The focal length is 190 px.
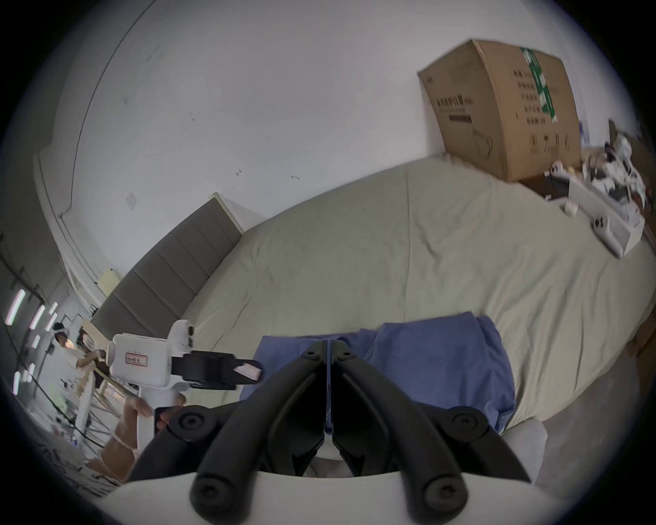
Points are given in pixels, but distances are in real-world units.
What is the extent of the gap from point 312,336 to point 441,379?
9.80 inches

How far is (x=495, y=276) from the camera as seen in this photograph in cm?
26.9

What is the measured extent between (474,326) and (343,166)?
1.07 m

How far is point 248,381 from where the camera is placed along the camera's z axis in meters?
0.21

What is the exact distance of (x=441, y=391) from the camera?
0.574 ft

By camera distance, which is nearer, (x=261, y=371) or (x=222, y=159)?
(x=261, y=371)

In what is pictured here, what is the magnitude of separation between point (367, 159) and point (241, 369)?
3.737 feet

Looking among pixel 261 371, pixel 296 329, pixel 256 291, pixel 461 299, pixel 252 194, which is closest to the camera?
pixel 261 371

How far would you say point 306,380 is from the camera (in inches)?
2.80

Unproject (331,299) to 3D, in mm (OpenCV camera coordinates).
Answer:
(8, 81, 428)

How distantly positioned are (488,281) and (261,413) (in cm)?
38.4

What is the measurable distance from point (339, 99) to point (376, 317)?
1.09m

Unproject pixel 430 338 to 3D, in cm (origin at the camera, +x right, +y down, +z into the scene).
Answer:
(15.0, 11.1, 24.5)

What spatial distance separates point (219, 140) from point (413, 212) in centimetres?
124.9

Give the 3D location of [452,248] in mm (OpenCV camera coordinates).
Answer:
(273, -33, 370)

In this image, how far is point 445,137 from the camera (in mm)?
806

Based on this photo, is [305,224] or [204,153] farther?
[204,153]

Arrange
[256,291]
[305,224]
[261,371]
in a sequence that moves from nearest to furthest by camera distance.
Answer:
[261,371] < [256,291] < [305,224]

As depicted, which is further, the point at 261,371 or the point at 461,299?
the point at 461,299

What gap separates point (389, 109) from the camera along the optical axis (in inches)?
31.85

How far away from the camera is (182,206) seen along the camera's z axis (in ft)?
4.29

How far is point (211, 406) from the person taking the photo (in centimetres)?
31.1

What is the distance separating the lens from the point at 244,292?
63.3cm
